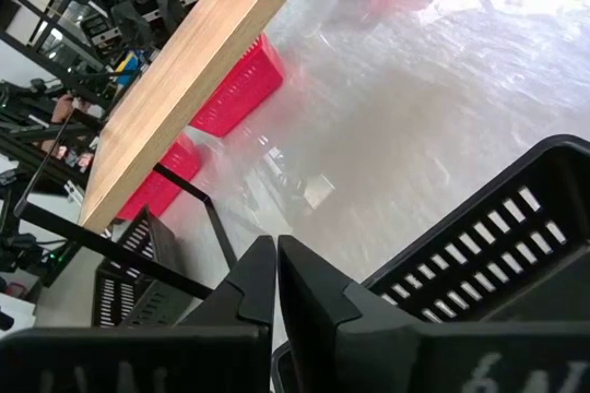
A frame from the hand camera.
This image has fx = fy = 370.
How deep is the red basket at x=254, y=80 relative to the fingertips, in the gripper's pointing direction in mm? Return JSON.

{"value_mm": 392}

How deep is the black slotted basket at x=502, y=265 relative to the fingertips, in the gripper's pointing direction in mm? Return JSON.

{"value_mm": 55}

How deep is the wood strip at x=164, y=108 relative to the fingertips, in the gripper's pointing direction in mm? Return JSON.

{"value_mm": 107}

